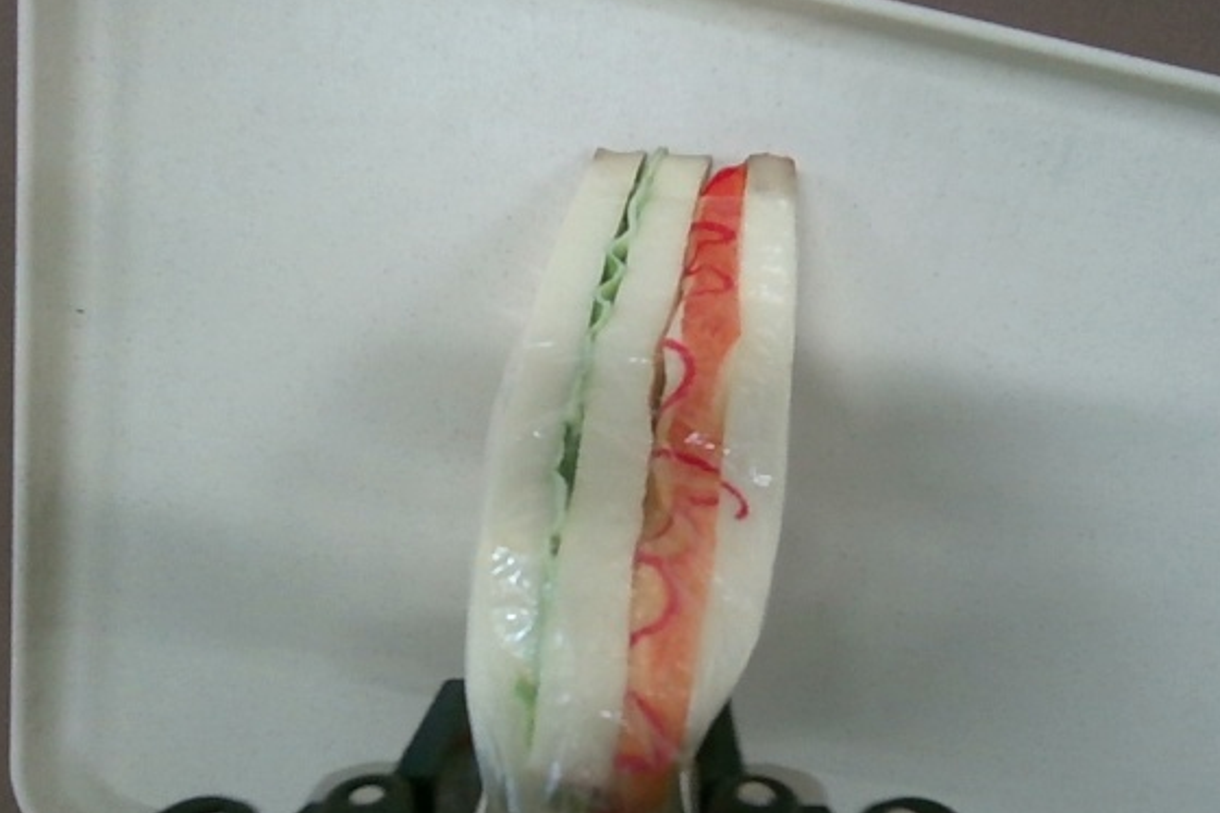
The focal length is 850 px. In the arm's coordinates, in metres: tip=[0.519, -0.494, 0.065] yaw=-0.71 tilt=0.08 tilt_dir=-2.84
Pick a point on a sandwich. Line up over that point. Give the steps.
Sandwich: pixel (635, 508)
Going straight down, the gripper lands at: (588, 722)
Gap right in the picture: about 0.011 m
Gap up in the picture: about 0.049 m
Picture right, in the arm's axes = (cos(yaw), sin(yaw)) = (cos(-0.71), sin(-0.71)) = (0.758, -0.652)
Picture up, in the arm's axes = (-sin(yaw), cos(yaw)) = (0.652, 0.758)
Move = gap right * picture right + gap up * picture up = 0.011 * (0.758, -0.652) + 0.049 * (0.652, 0.758) = (0.040, 0.030) m
Target = tip + move = (0.519, -0.494) + (0.040, 0.030) = (0.559, -0.464) m
Distance to move = sqrt(0.040^2 + 0.030^2) = 0.050 m
Lined up to begin with (within 0.02 m)? 0.050 >= 0.02, so no
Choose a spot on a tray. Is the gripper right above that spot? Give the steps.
Tray: pixel (234, 354)
Going straight down, the gripper lands at: (588, 722)
Gap right in the picture: about -0.093 m
Gap up in the picture: about 0.065 m
Picture right, in the arm's axes = (cos(yaw), sin(yaw)) = (cos(-0.71), sin(-0.71)) = (0.758, -0.652)
Picture up, in the arm's axes = (-sin(yaw), cos(yaw)) = (0.652, 0.758)
Move = gap right * picture right + gap up * picture up = -0.093 * (0.758, -0.652) + 0.065 * (0.652, 0.758) = (-0.028, 0.110) m
Target = tip + move = (0.519, -0.494) + (-0.028, 0.110) = (0.491, -0.384) m
Distance to move = sqrt((-0.028)^2 + 0.110^2) = 0.114 m
Lined up (within 0.02 m)? 0.114 >= 0.02, so no
